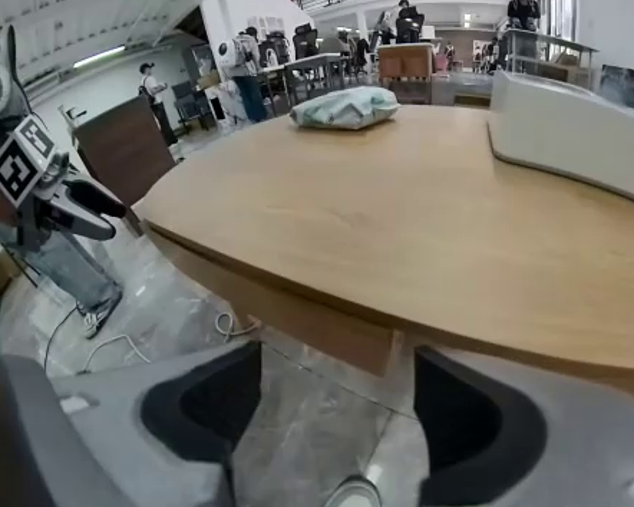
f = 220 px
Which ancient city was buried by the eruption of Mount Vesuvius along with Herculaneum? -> Pompeii was buried along with Herculaneum when Vesuvius erupted in AD 79.
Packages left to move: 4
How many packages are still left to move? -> 4 packages
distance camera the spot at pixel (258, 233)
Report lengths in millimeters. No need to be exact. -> 164 mm
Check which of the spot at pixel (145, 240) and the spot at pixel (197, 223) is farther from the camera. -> The spot at pixel (145, 240)
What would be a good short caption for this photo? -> Gripper beside a wooden table
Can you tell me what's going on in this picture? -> A gripper is held near the edge of a light wooden table with a pale green package on it, in a busy workspace with people and desks in the background.
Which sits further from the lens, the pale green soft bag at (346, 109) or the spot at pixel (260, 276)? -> The pale green soft bag at (346, 109)
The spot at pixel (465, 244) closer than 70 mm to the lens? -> No
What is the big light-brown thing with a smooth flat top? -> A wooden table
